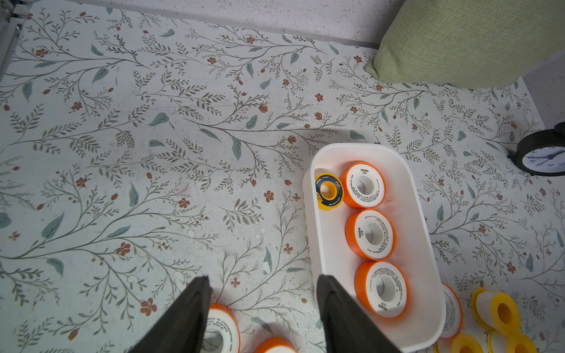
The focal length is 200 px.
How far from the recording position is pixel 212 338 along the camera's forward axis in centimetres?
24.7

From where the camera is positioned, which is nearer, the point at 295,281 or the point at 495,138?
the point at 295,281

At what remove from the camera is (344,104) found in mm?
383

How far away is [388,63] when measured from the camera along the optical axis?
39.0cm

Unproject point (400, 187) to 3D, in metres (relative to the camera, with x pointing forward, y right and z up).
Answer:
(0.303, 0.202, -0.019)

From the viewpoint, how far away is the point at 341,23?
43.3 cm

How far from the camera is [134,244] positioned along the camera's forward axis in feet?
0.850

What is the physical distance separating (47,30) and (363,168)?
0.550 meters

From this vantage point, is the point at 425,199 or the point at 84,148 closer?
the point at 84,148

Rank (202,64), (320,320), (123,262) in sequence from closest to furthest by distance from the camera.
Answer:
(123,262), (320,320), (202,64)

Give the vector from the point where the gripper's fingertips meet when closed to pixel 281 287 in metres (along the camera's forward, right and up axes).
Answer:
(0.181, 0.017, -0.097)

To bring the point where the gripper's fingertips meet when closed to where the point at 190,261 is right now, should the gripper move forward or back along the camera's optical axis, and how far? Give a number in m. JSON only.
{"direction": "forward", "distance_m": 0.170}

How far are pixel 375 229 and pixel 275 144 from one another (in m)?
0.204

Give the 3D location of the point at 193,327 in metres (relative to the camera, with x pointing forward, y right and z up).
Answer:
(0.075, -0.029, -0.055)

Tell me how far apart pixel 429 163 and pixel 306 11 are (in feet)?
1.238

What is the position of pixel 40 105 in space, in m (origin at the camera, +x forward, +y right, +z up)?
(0.283, -0.328, 0.094)

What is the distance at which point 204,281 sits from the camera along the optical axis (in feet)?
0.289

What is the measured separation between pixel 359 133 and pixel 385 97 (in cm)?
11.1

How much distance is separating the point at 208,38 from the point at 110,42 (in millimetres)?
159

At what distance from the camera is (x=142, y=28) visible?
348 mm

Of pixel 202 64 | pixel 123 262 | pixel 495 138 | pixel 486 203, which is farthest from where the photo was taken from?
pixel 495 138

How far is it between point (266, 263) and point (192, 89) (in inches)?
11.28

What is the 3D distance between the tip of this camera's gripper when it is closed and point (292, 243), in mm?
209

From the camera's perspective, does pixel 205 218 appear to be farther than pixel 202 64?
No

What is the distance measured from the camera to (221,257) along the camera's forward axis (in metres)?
0.273

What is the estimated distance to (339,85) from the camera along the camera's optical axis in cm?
39.4

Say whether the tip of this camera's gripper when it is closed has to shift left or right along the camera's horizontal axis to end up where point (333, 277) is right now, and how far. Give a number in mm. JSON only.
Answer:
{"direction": "right", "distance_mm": 29}
